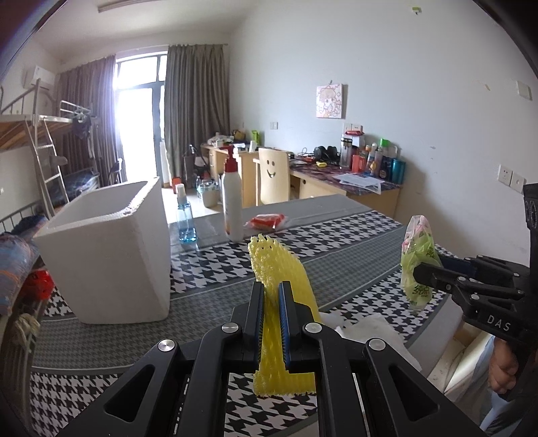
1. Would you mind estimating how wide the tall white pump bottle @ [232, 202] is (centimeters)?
4.0cm
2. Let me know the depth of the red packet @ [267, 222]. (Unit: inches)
18.8in
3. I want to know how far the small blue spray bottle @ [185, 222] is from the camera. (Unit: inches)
16.0in
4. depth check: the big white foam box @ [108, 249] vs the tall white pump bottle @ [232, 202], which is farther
the tall white pump bottle
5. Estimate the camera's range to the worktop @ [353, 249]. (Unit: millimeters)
419mm
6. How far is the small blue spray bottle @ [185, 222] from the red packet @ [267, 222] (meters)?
0.185m
